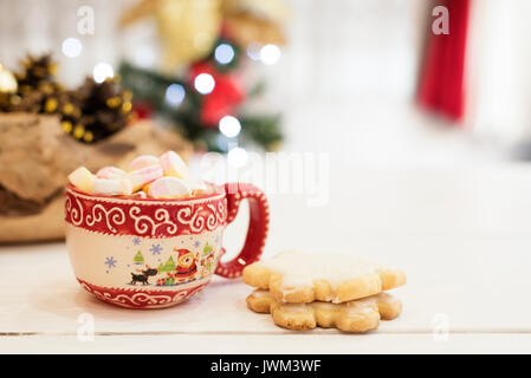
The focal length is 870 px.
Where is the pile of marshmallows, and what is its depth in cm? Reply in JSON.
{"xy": [141, 178], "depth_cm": 54.9}
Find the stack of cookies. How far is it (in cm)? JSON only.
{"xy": [323, 291], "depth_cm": 52.6}
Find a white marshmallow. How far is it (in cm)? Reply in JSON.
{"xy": [168, 188], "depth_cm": 54.2}
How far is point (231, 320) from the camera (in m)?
0.544
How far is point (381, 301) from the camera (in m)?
0.546
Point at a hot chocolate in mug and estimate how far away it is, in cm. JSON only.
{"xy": [157, 242], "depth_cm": 53.7}
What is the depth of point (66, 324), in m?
0.535
